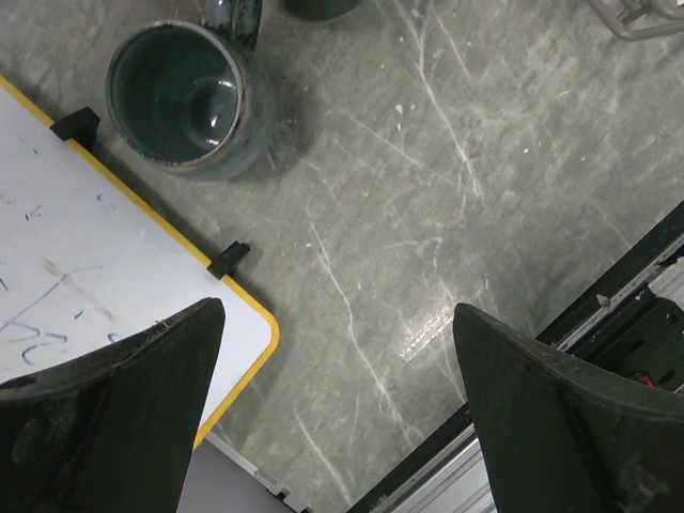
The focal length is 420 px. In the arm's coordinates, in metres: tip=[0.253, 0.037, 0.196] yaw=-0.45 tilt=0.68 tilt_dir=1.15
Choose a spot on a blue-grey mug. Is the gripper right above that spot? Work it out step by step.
Blue-grey mug: at (190, 100)
Where the gripper would land: (353, 237)
Error right in the picture ≈ -0.122 m
Error up in the picture ≈ 0.105 m
Picture right, in the arm's axes = (cos(yaw), sin(yaw)) = (cos(-0.45), sin(-0.45)) = (0.900, -0.435)
Picture up, in the arm's axes = (-sin(yaw), cos(yaw)) = (0.435, 0.900)
Move = error right × picture right + error up × picture up = -0.122 × (0.900, -0.435) + 0.105 × (0.435, 0.900) = (-0.064, 0.148) m
New position = tip + move = (0.253, 0.037) + (-0.064, 0.148) = (0.189, 0.185) m
Distance to move = √((-0.064)² + 0.148²) = 0.161 m
Lined up (within 0.02 m)? 0.161 ≥ 0.02, so no
